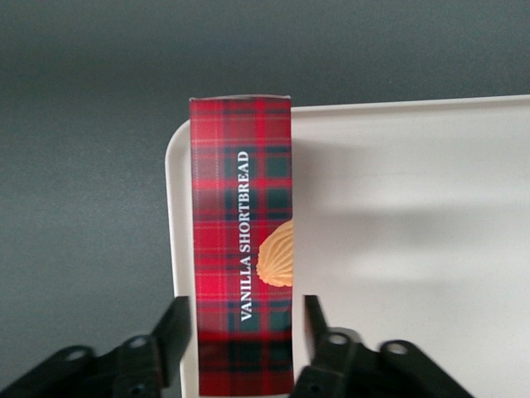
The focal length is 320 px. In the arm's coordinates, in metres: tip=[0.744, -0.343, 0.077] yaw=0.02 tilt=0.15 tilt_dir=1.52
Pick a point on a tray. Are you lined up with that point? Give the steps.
Tray: pixel (411, 191)
Spot straight below the gripper: (243, 306)
Error right in the picture ≈ 0.114 m
Error up in the picture ≈ 0.059 m
Picture right, in the arm's axes = (cos(yaw), sin(yaw)) = (cos(0.02), sin(0.02)) = (1.000, 0.020)
Picture up, in the arm's axes = (-sin(yaw), cos(yaw)) = (-0.020, 1.000)
Move = error right · picture right + error up · picture up = 0.114 · (1.000, 0.020) + 0.059 · (-0.020, 1.000) = (0.113, 0.061) m
Target = tip + move = (0.744, -0.343) + (0.113, 0.061) = (0.857, -0.282) m
Length of the move = √(0.113² + 0.061²) = 0.128 m
Lined up (within 0.02 m)? 0.128 ≥ 0.02, so no
